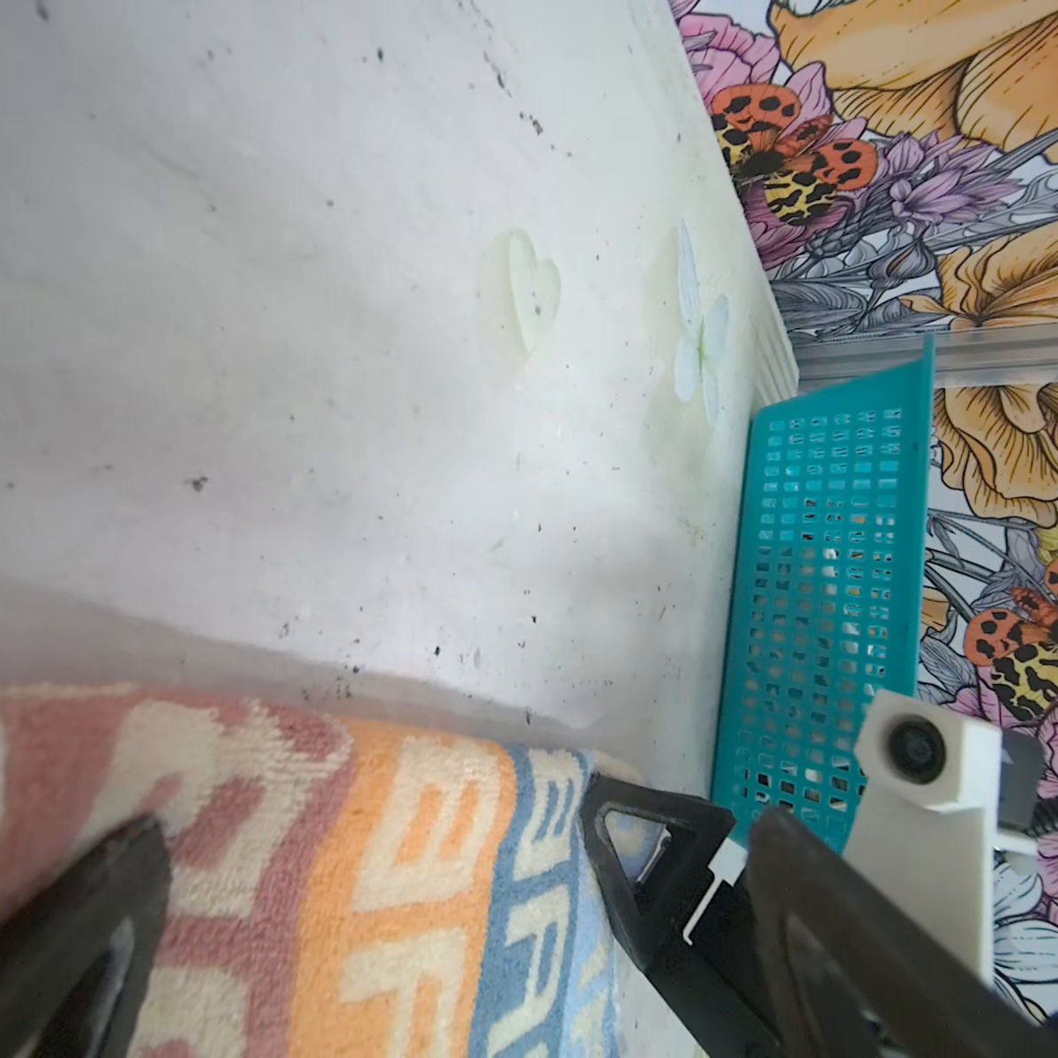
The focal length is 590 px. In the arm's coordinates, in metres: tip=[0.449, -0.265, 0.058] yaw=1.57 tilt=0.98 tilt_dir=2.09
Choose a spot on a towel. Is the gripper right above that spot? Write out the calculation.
Towel: at (332, 871)
Where the gripper would land: (332, 796)
Gap right in the picture ≈ 0.000 m
Gap up in the picture ≈ -0.015 m
Picture right, in the arm's axes = (cos(yaw), sin(yaw)) = (cos(1.57), sin(1.57)) = (0.001, 1.000)
Picture up, in the arm's axes = (-sin(yaw), cos(yaw)) = (-1.000, 0.001)
Move = gap right · picture right + gap up · picture up = 0.000 · (0.001, 1.000) + (-0.015) · (-1.000, 0.001) = (0.015, 0.000) m
Target = tip + move = (0.449, -0.265) + (0.015, 0.000) = (0.464, -0.265) m
Length of the move = √(0.015² + 0.000²) = 0.015 m
Lined up (within 0.02 m)? 0.015 < 0.02, so yes
